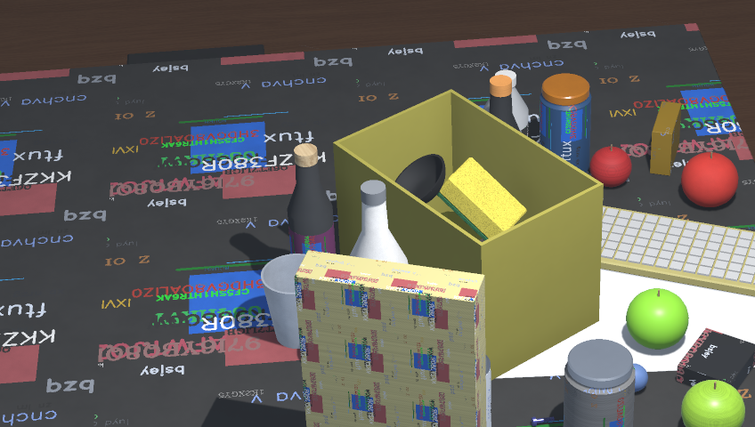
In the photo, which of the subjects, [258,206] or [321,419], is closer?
[321,419]

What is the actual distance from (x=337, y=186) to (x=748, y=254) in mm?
568

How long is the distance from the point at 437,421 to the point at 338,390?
4.78 inches

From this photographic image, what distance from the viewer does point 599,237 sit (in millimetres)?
2469

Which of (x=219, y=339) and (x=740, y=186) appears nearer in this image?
(x=219, y=339)

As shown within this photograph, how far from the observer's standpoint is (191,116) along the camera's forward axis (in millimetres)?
3005

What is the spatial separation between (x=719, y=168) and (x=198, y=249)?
2.428 ft

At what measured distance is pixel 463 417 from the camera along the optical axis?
2237mm

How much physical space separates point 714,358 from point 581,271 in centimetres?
20.0

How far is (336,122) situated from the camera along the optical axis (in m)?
2.974

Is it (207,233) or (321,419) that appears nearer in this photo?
(321,419)

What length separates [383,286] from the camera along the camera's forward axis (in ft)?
7.093

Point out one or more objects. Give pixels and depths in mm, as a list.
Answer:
- box (665, 138): 2784 mm

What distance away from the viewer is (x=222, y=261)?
2694mm

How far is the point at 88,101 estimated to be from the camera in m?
3.052

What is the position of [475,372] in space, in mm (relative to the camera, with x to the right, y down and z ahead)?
(112, 180, 2197)

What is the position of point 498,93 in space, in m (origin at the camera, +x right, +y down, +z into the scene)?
(0.163, -0.162, 2.610)

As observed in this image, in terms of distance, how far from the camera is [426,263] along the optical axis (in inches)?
96.54
